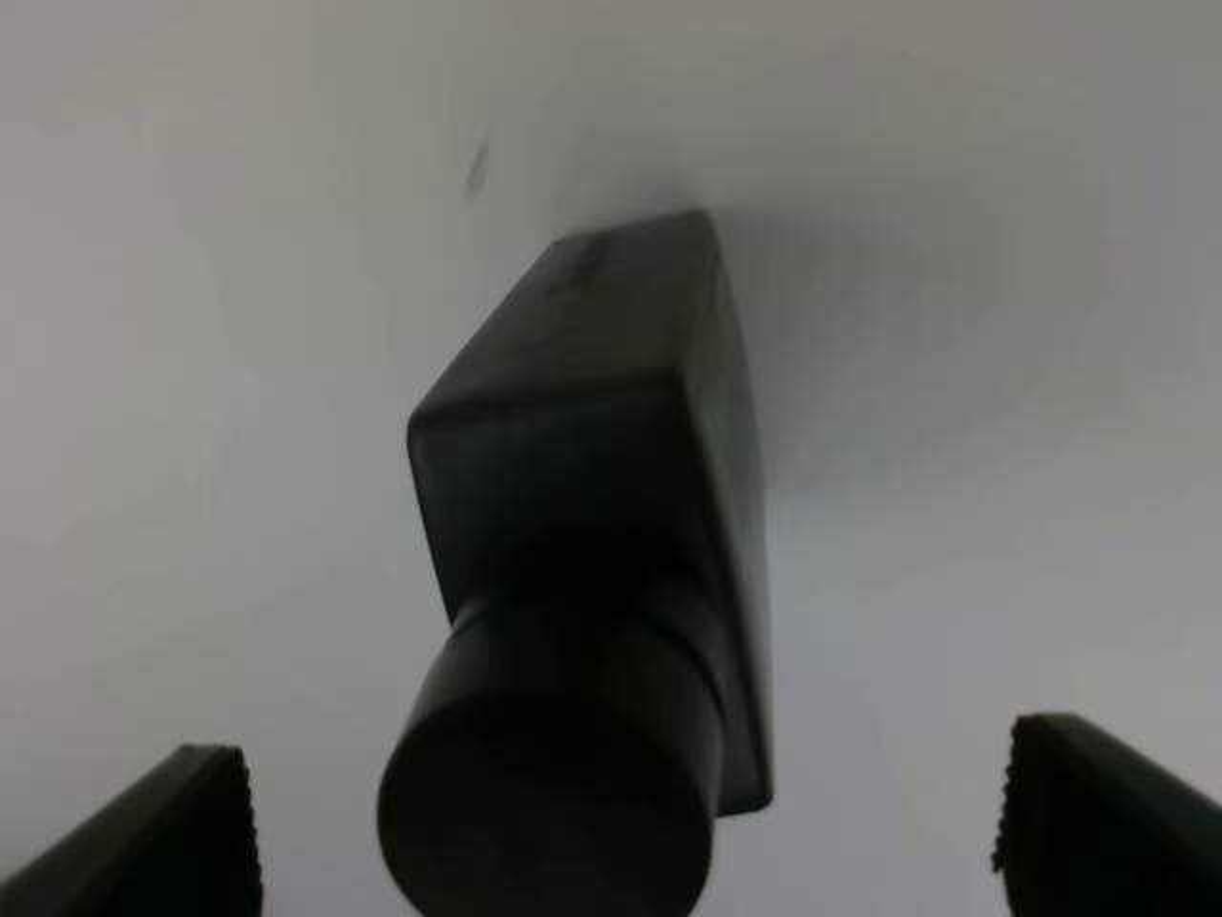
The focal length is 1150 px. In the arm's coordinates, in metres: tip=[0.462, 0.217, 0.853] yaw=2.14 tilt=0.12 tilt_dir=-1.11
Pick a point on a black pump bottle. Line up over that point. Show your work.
Black pump bottle: pixel (590, 554)
Where the gripper would land: (650, 749)
Offset right in the picture ≈ -0.007 m
Offset up in the picture ≈ 0.017 m
Picture right, in the arm's axes = (cos(yaw), sin(yaw)) = (cos(2.14), sin(2.14)) = (-0.539, 0.842)
Picture up, in the arm's axes = (-sin(yaw), cos(yaw)) = (-0.842, -0.539)
Move = offset right · picture right + offset up · picture up = -0.007 · (-0.539, 0.842) + 0.017 · (-0.842, -0.539) = (-0.011, -0.015) m
Target = tip + move = (0.462, 0.217) + (-0.011, -0.015) = (0.451, 0.202) m
Length of the move = √((-0.011)² + (-0.015)²) = 0.019 m
Already lined up (within 0.02 m)? 0.019 < 0.02, so yes
